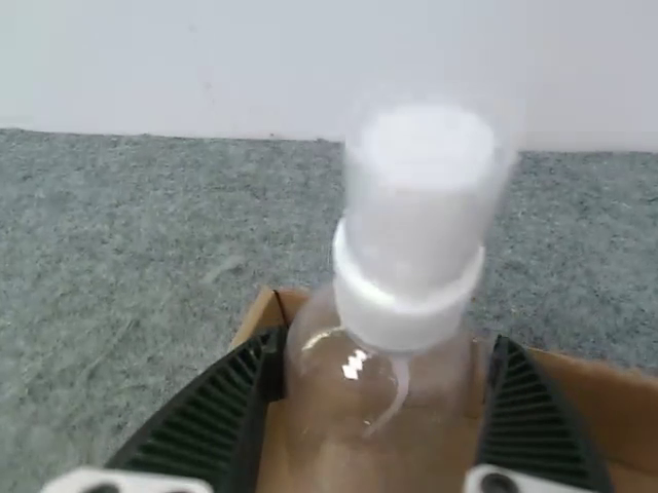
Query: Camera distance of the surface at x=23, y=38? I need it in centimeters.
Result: Somewhere near 27.7 cm.
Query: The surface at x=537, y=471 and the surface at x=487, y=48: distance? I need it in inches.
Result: 9.7 in
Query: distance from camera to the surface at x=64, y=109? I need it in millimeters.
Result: It's about 321 mm away.
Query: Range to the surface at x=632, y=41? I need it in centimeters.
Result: I'd say 25.5 cm.
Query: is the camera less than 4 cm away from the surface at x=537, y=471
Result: No.
